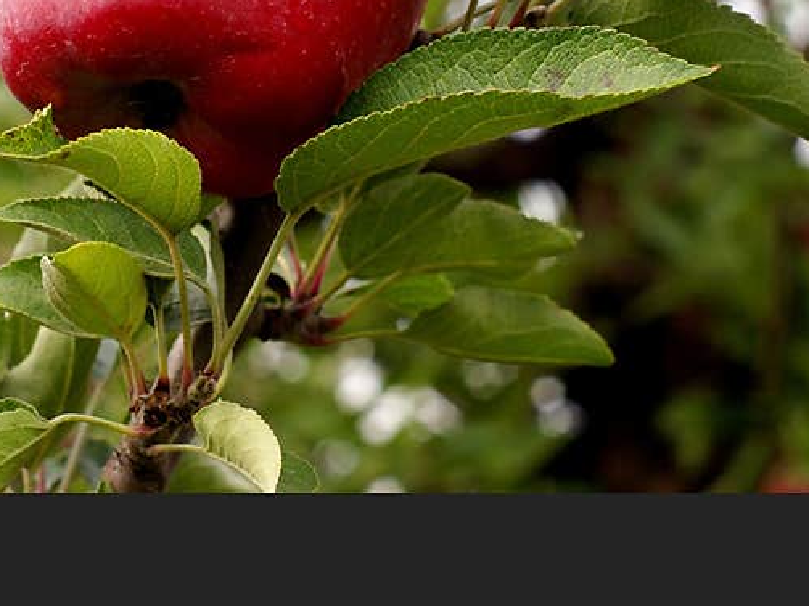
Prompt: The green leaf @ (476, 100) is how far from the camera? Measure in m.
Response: 0.36m

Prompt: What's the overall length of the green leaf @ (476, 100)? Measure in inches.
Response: 3in

